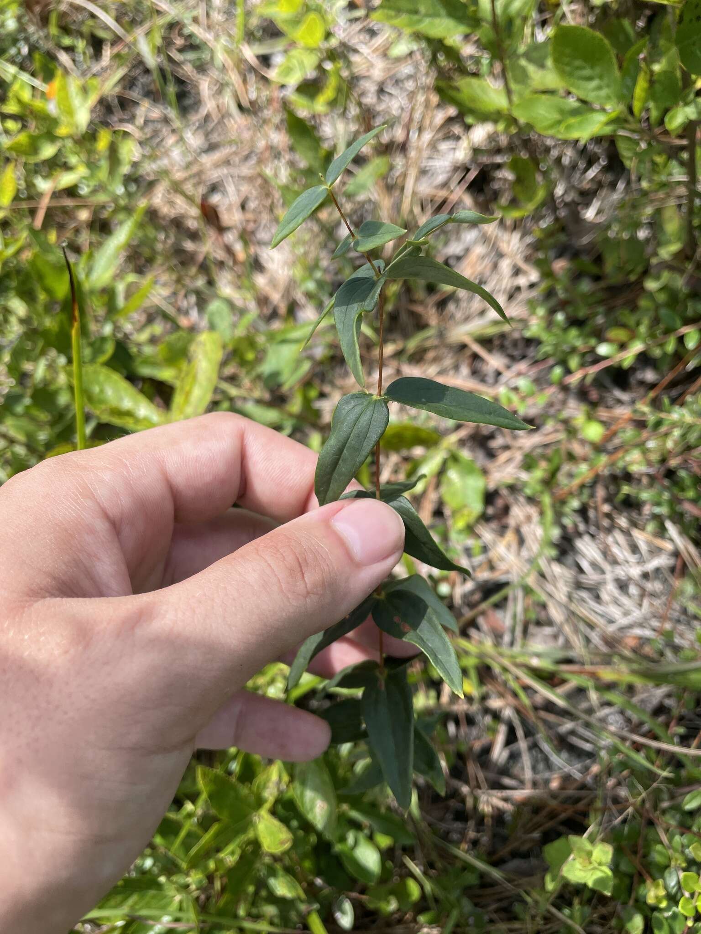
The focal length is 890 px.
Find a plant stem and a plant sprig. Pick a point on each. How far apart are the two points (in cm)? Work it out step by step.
Plant stem: at (381, 360), depth ≈ 23.9 cm
Plant sprig: at (356, 448), depth ≈ 22.8 cm
Difference in the image plane ≈ 2.5 cm
Depth difference = 23.9 − 22.8 = 1.1 cm
Distance = √(difference in the image plane² + depth difference²) = √(2.5² + 1.1²) = 2.7 cm
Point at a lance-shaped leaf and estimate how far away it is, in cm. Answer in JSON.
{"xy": [451, 402], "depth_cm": 22.8}
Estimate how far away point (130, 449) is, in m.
0.306
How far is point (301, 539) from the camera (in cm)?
25.1
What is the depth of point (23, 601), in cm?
24.2
